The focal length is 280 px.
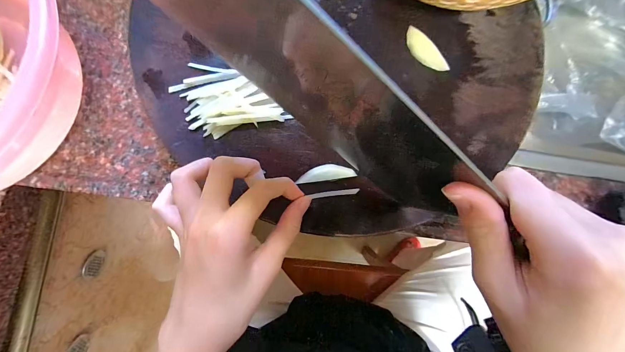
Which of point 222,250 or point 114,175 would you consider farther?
point 114,175

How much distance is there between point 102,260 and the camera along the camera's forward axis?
400 millimetres

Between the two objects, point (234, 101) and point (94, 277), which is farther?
point (94, 277)

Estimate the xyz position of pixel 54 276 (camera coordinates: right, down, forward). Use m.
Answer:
(-0.303, 0.118, 0.324)

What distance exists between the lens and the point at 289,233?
19.1 cm

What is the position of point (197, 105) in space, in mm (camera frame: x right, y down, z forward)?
(-90, -54, 214)

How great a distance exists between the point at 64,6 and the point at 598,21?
0.575 meters

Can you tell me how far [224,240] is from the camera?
154 mm

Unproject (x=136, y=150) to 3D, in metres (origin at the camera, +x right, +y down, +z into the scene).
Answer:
(-0.161, -0.023, 0.252)

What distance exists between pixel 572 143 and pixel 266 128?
1.558 feet

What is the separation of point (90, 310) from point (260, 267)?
0.371 meters

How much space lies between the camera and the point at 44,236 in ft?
0.992

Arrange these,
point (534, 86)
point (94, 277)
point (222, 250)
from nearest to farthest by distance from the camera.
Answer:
point (222, 250)
point (534, 86)
point (94, 277)

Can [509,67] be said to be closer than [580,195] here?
Yes

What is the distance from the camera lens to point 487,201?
115 millimetres

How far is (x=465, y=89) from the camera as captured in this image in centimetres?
23.2

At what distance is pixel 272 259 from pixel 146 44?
194mm

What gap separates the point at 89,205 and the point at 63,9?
0.233m

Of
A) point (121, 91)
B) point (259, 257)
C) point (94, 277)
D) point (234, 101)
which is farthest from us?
point (94, 277)

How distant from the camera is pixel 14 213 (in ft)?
0.809

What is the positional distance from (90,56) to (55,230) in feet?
0.664

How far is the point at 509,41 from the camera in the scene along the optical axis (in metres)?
0.244

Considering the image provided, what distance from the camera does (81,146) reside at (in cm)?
24.9
